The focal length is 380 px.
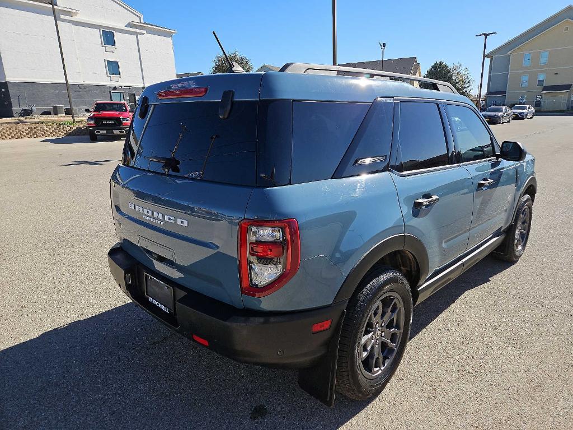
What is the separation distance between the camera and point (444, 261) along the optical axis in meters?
2.94

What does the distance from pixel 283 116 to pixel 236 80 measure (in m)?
0.35

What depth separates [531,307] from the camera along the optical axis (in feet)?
11.1

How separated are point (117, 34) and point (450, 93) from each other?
4340cm

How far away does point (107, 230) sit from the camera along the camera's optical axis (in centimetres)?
544

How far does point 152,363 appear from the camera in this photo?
2.68 meters

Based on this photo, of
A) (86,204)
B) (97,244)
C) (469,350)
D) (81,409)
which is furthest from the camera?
(86,204)

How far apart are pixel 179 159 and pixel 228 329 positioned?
1054 millimetres

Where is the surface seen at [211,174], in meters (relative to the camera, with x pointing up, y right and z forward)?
(0.22, -0.41, 2.05)

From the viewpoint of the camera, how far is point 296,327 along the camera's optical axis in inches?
74.0

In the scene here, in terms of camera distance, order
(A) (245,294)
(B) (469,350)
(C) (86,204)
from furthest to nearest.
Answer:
(C) (86,204), (B) (469,350), (A) (245,294)

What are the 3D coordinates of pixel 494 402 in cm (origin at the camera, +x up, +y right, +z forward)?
(-115, 128, 231)

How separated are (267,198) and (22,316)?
2.85 metres

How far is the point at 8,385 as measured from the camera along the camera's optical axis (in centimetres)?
248

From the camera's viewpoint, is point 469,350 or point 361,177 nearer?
point 361,177

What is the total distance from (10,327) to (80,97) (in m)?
39.0

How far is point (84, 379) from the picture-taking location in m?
2.53

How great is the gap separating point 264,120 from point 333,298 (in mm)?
981

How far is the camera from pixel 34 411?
2.26 meters

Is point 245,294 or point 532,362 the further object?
point 532,362

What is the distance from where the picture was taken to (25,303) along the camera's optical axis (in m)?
3.51

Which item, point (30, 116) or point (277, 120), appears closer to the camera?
point (277, 120)

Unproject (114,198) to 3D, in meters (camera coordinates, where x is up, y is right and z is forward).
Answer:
(0.12, -1.28, 2.81)
